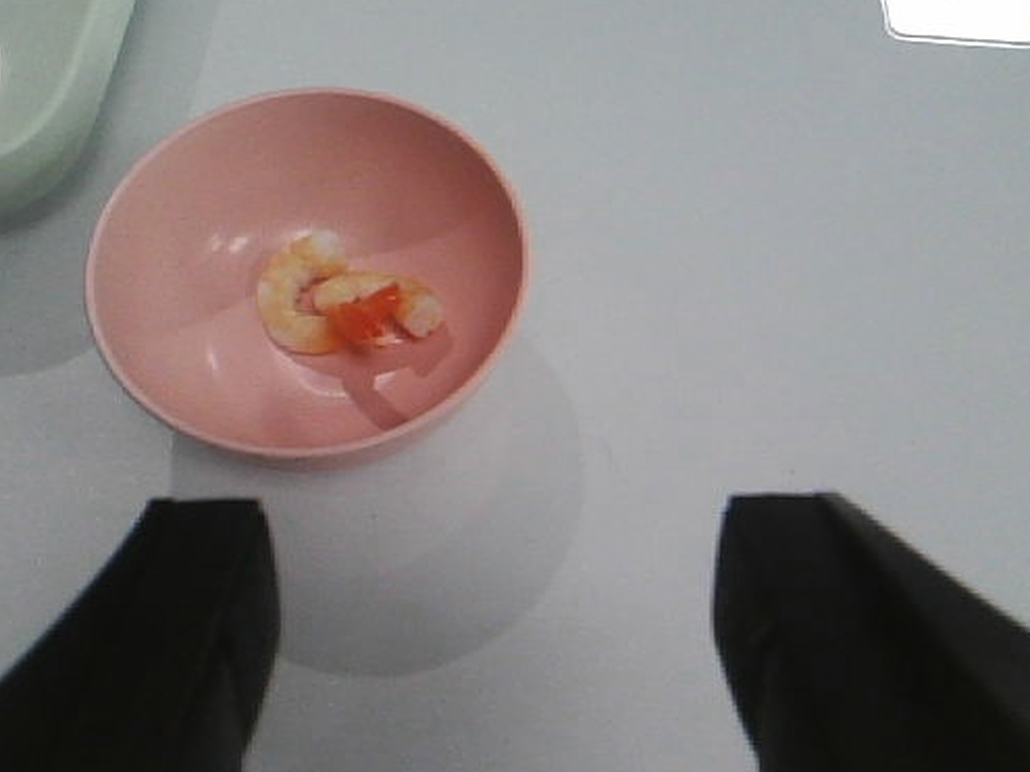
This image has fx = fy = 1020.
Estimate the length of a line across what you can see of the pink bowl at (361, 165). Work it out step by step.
Actual size ≈ 13.1 cm
Edges: (91, 250), (523, 298)
Apparent size = √((523 - 91)² + (298 - 250)²) = 435 px
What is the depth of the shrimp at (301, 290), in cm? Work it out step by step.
Actual size ≈ 4.1 cm
Edges: (301, 238), (301, 352)
Apparent size = 352 - 238 = 114 px
Depth = focal length × actual size / apparent size = 1020 × 4.1 / 114 = 36.7 cm
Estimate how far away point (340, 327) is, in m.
0.342
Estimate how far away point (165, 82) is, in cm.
42.6
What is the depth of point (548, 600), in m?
0.319
